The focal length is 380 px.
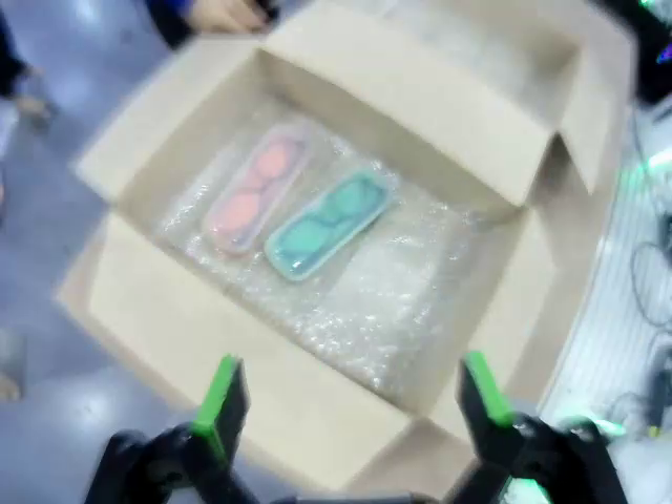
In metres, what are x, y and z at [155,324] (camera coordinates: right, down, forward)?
(-0.208, 0.078, 0.403)

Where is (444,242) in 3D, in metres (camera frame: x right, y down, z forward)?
(0.137, -0.020, 0.465)

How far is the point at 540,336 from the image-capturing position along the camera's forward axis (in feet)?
1.472

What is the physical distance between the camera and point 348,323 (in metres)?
0.428

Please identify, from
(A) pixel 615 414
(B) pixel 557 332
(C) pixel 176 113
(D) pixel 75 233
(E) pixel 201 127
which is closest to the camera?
(C) pixel 176 113

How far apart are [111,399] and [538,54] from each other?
121.9 cm

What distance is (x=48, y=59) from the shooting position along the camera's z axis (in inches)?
58.73

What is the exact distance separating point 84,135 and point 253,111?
1.427 m

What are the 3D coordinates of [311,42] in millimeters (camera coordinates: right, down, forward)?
(-30, -265, 418)

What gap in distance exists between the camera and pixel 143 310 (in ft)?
1.330

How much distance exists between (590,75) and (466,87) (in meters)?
0.276

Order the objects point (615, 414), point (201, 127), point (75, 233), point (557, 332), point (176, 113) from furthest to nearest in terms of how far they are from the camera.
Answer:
point (75, 233), point (615, 414), point (557, 332), point (201, 127), point (176, 113)

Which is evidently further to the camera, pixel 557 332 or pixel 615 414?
pixel 615 414

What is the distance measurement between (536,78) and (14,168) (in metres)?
2.044

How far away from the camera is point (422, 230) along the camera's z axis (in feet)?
1.526

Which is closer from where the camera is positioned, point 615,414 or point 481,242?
point 481,242

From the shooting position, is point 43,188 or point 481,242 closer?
point 481,242

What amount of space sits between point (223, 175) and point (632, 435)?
92.1 cm

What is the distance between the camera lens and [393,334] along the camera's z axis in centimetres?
43.0

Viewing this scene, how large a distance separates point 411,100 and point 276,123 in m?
0.177

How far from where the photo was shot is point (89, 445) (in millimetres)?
826

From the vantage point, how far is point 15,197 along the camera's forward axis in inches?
50.72

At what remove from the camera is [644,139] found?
0.775 metres
